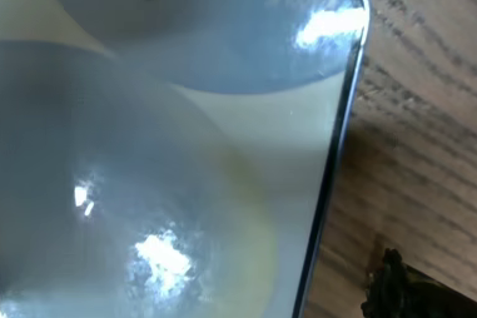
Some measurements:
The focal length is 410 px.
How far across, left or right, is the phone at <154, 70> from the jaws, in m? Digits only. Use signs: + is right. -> -0.005
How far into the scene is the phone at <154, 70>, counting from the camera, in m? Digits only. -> 0.080
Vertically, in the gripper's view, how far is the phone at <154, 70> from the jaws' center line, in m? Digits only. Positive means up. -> 0.048
